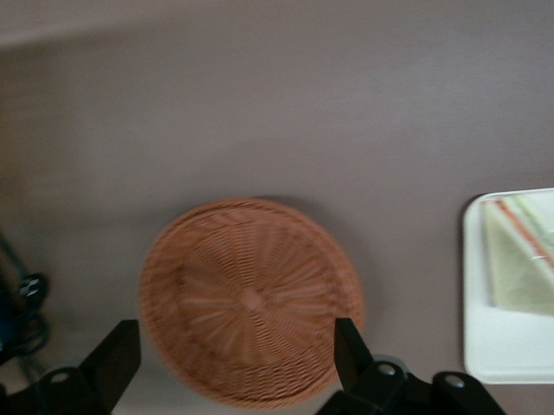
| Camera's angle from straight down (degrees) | 13 |
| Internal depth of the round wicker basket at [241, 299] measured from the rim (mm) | 44 |
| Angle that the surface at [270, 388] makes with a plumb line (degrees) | 29 |
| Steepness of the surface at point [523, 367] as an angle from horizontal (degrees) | 1 |
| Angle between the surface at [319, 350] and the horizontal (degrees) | 34 |
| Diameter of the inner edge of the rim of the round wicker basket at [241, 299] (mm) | 272 |
